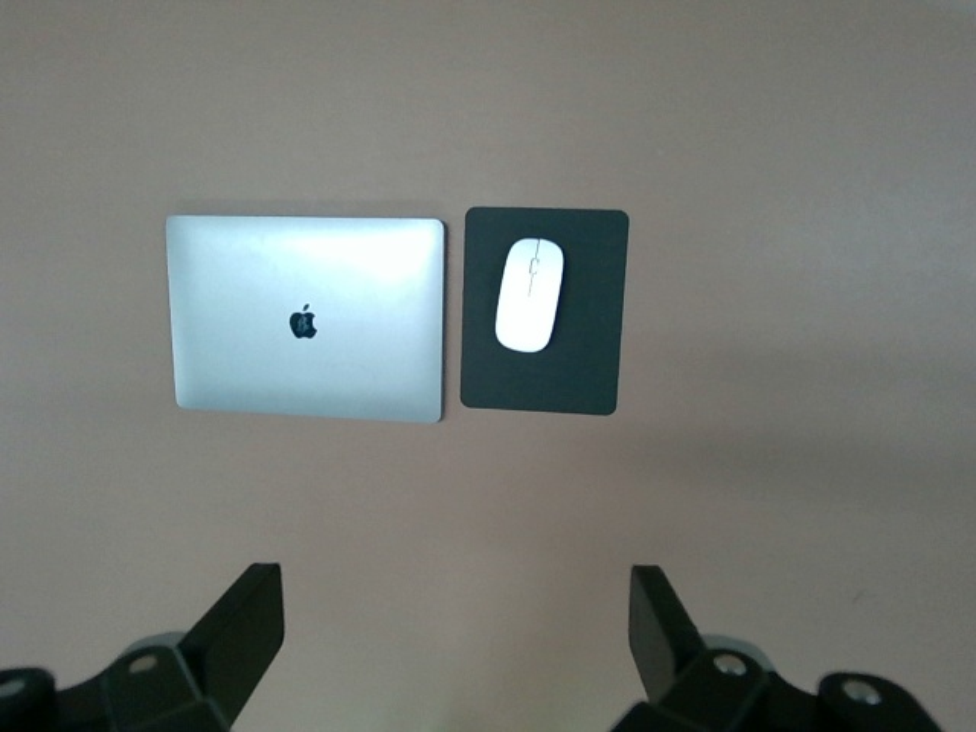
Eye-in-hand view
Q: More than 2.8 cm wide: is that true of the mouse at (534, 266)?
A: yep
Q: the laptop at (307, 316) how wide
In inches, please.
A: 8.3
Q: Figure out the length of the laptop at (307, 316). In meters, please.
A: 0.304
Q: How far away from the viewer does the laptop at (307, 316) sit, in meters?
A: 0.629
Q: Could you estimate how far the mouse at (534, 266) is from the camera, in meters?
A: 0.591
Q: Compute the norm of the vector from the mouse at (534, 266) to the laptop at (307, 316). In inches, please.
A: 9.7
